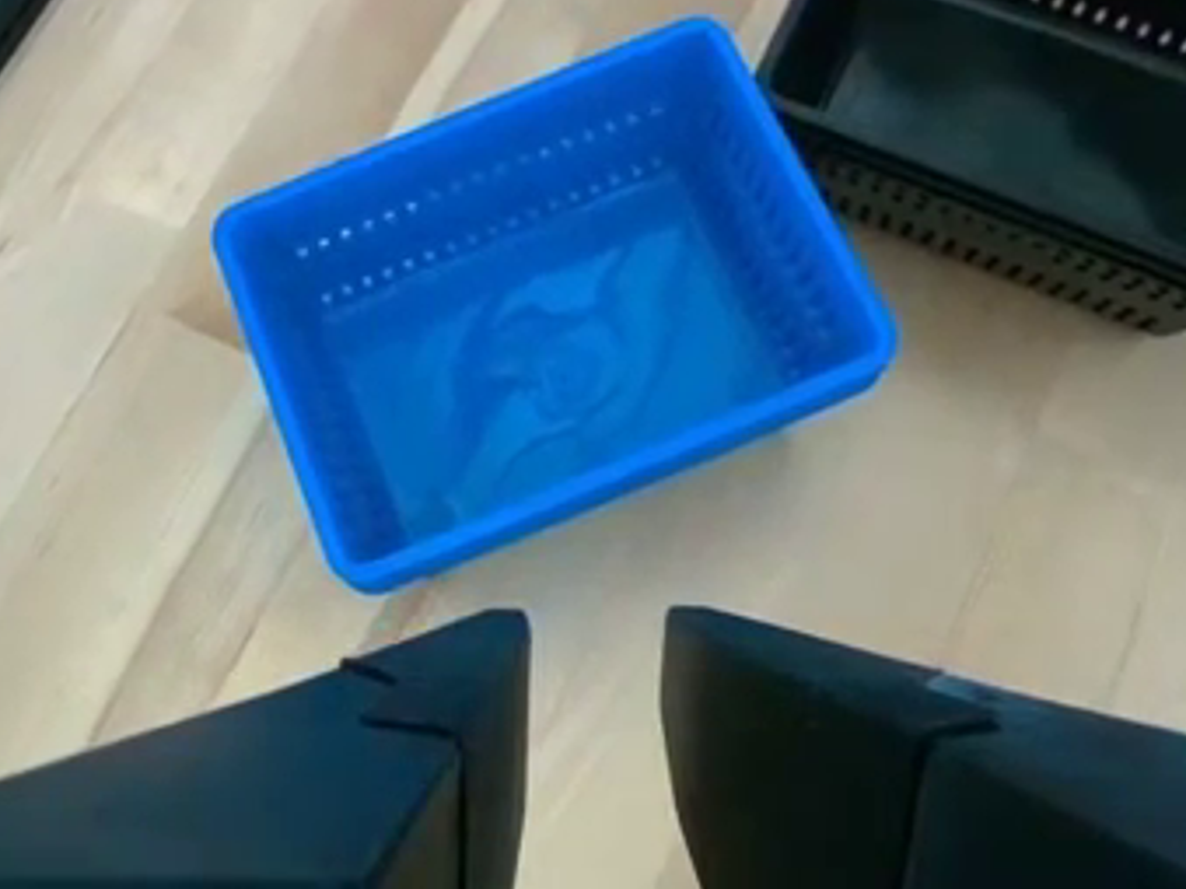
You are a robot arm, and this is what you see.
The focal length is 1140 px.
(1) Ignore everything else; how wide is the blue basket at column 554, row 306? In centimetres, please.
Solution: Close to 15.5 cm.
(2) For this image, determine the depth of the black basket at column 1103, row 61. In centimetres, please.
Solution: Roughly 38.1 cm.
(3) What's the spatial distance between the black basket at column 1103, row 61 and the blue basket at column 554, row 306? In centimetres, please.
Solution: Roughly 20.6 cm in a straight line.
